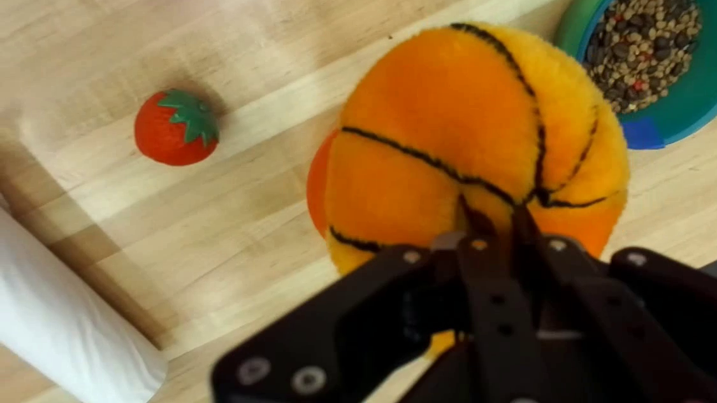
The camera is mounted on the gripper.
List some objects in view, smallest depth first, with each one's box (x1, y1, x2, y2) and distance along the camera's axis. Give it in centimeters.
orange round object: [134, 90, 219, 166], 25.3 cm
white paper towel roll: [0, 208, 167, 403], 28.7 cm

